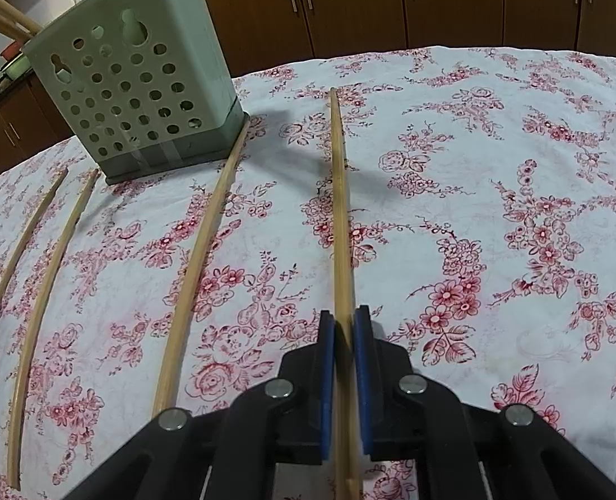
Question: How distant is point x=318, y=403 from point x=447, y=308 in cm? Digits only.
Answer: 7.5

Question: How distant is point x=200, y=407 from point x=235, y=55 in cm? Digits only.
Answer: 143.3

Question: How distant is point x=337, y=27 from point x=563, y=241 in cm? Digits only.
Answer: 131.3

Question: Is point x=318, y=403 at less than 13 centimeters from the camera?
Answer: Yep

Question: Check whether the distance from the camera to point x=235, y=55 is below 200 centimeters.
Answer: Yep

Question: What distance is point x=337, y=27 from the camera at in cm? Digits only.
Answer: 112.6

